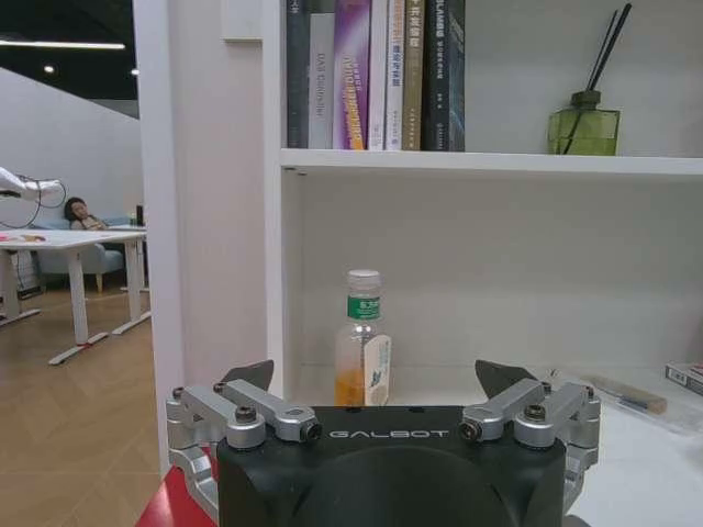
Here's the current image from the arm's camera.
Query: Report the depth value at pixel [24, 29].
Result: 383.3 cm
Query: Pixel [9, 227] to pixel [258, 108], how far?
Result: 389.8 cm
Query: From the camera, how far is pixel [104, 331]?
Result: 310.3 cm
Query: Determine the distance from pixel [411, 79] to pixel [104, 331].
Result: 328.2 cm
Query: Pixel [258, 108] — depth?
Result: 66.7 cm
